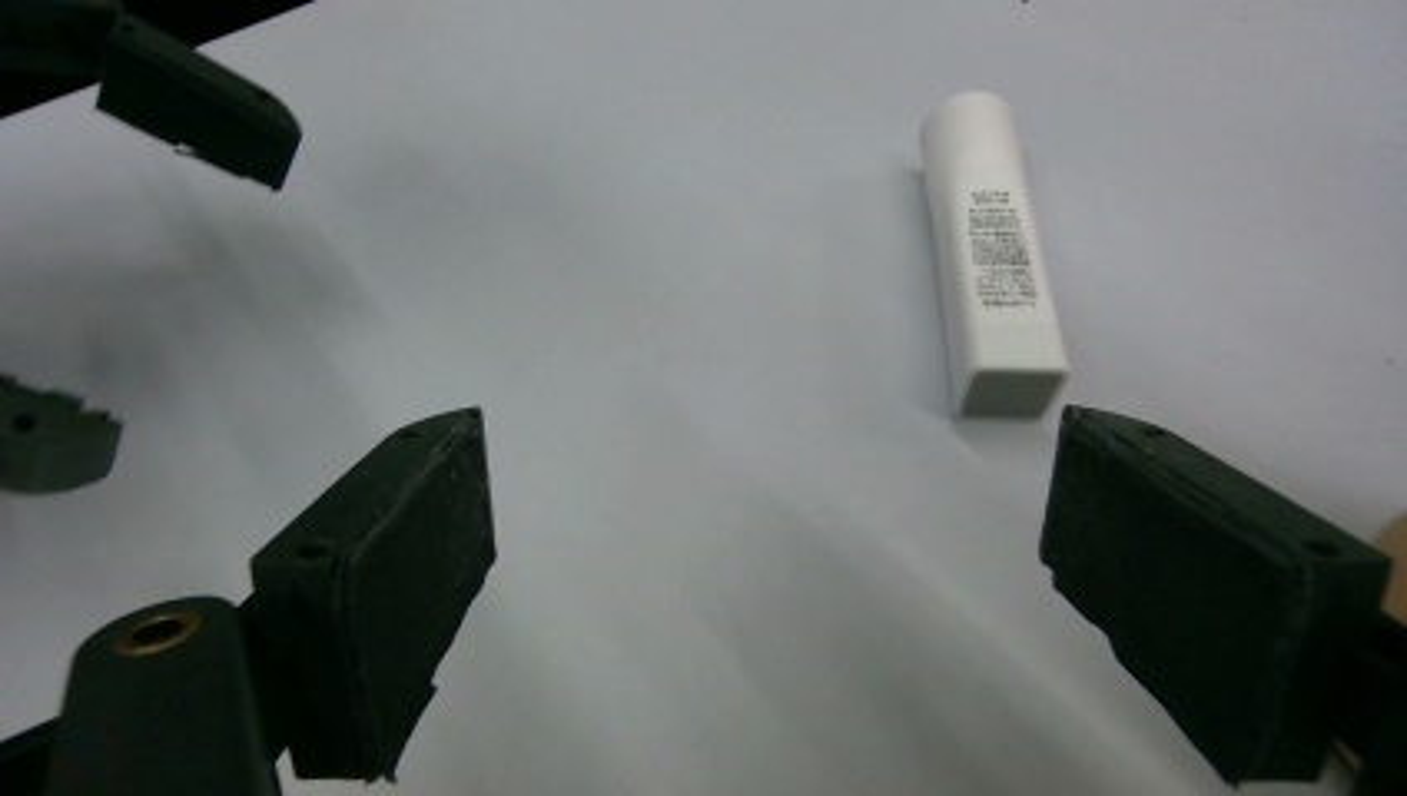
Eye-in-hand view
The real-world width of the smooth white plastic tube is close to 0.8 inches.
